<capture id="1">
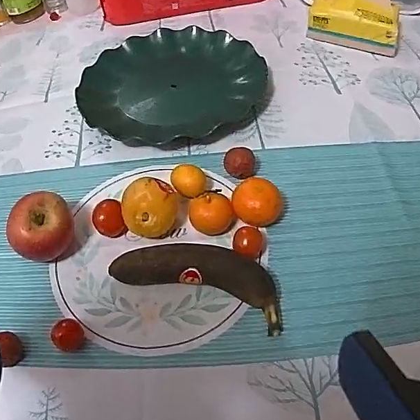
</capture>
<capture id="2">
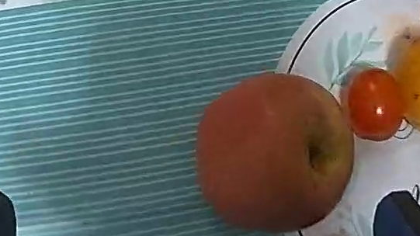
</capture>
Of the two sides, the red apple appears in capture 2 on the right.
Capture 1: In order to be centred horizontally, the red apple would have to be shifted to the right.
